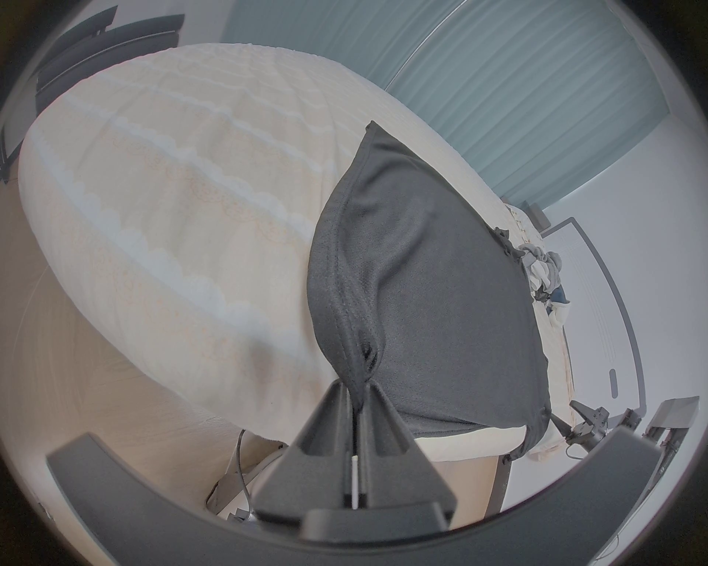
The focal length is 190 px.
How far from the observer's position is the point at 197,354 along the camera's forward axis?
0.077 meters

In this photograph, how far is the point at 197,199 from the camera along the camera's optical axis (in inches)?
3.86

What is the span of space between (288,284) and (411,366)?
0.105 metres

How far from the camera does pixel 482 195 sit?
2.142ft

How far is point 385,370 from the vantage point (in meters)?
0.120

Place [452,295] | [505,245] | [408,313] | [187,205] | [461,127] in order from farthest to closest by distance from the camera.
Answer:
[461,127]
[505,245]
[452,295]
[408,313]
[187,205]

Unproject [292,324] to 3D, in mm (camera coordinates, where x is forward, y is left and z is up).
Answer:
(105, 34, -23)

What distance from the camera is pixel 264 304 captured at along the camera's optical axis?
3.99 inches

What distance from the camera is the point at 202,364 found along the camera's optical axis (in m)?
0.077

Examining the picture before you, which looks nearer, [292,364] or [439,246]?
[292,364]

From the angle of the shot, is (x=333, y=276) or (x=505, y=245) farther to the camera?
(x=505, y=245)

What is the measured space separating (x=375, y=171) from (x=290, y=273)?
0.166m

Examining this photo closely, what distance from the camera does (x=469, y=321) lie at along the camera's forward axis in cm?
19.7

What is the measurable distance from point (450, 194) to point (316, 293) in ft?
1.196

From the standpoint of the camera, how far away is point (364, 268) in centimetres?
13.8

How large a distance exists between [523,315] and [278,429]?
0.470 m

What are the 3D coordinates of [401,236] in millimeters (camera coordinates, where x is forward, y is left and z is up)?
(178, -47, 45)

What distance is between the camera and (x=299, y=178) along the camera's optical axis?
15.1cm

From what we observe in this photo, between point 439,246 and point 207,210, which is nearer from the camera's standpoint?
point 207,210

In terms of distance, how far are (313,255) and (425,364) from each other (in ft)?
0.390

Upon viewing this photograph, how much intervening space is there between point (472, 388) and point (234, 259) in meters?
0.233

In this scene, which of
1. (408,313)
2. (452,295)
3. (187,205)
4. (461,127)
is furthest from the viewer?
(461,127)

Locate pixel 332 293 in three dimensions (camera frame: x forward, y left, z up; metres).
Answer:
(0.104, 0.011, -0.005)
